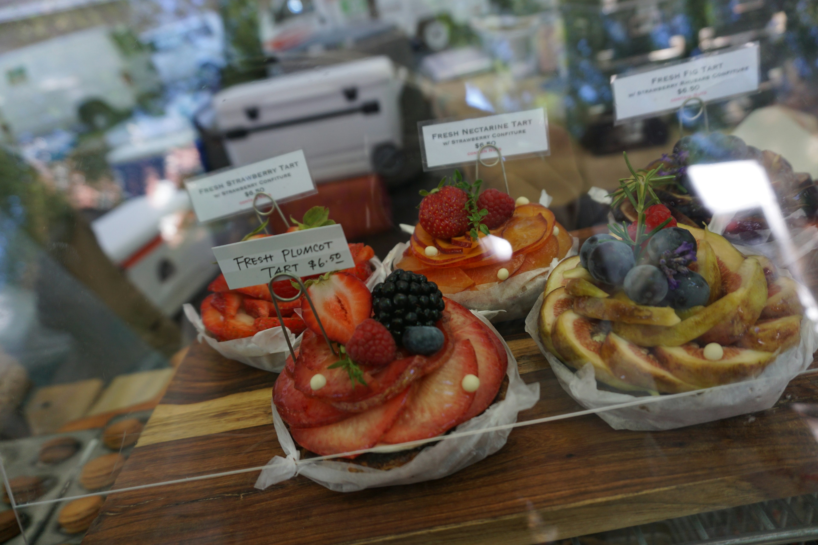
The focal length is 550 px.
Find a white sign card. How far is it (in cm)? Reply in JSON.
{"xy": [686, 82], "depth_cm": 32.0}
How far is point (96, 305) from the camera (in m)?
0.412
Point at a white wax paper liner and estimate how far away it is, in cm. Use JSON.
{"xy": [424, 460], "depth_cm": 21.5}
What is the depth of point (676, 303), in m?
0.215
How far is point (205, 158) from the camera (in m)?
0.460
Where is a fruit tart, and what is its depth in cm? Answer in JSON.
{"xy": [668, 305], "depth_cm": 21.6}
